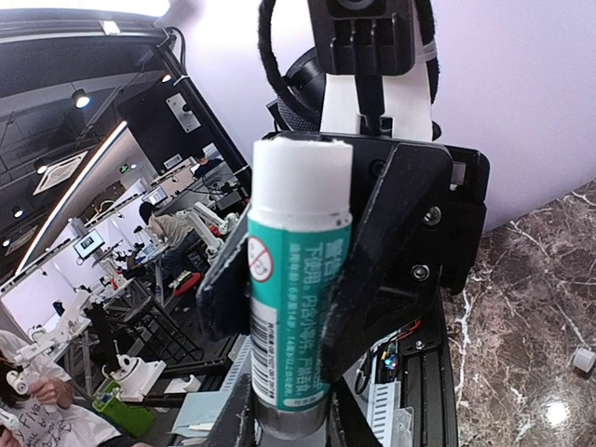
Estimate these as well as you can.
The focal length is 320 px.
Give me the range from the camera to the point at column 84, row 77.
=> 9.8ft
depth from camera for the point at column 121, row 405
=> 5.7ft
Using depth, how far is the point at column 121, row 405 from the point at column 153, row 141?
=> 6.3ft
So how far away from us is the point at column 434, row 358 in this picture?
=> 1.4ft
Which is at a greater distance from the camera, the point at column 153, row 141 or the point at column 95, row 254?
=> the point at column 95, row 254
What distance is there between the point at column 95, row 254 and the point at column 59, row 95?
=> 6.4ft
